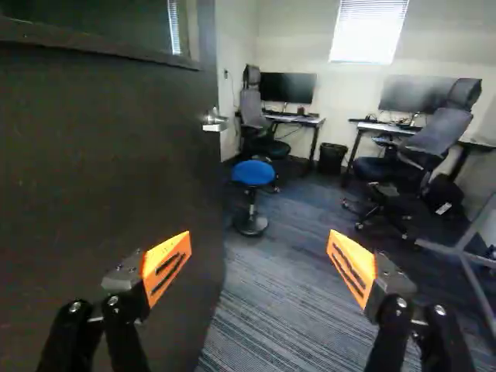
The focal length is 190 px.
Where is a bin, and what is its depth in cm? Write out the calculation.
Position in the image: (332, 157)
Opposite edges: (319, 157), (341, 161)
Span in the image = √((341 − 319)² + (161 − 157)²) = 22 px
True span ≈ 30.9 cm
Distance = focal length × true span ÷ span in the image = 190 × 30.9 ÷ 22 = 266.9 cm
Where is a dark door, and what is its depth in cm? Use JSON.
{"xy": [101, 170], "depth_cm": 28.4}
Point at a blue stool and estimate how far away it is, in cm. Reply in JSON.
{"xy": [253, 173], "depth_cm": 133.1}
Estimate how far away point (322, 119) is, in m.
2.465
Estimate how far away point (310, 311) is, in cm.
105.8
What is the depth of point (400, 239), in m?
1.604
